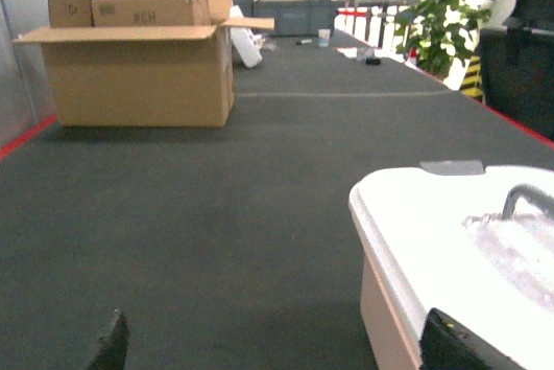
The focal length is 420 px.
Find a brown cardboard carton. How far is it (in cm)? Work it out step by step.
Pixel: (182, 8)
Edge pixels: (93, 13), (208, 8)
Size in the image = √((208 - 93)² + (13 - 8)²) = 115 px
Physical size ≈ 28.4 cm
Depth = focal length · physical size / size in the image = 420 · 28.4 / 115 = 103.7 cm
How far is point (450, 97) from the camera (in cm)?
133.7
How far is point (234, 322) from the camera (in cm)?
49.2
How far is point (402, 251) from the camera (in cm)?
32.3
